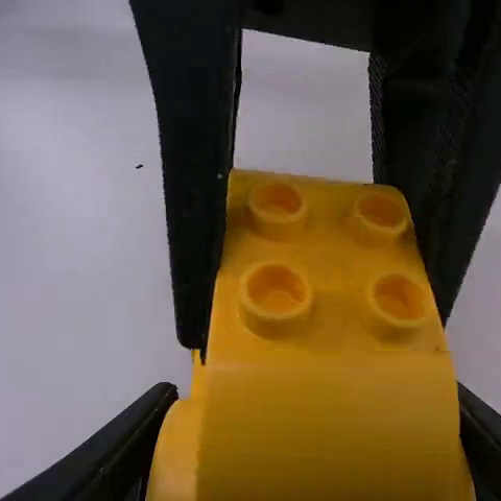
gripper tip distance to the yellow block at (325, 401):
4.1 centimetres
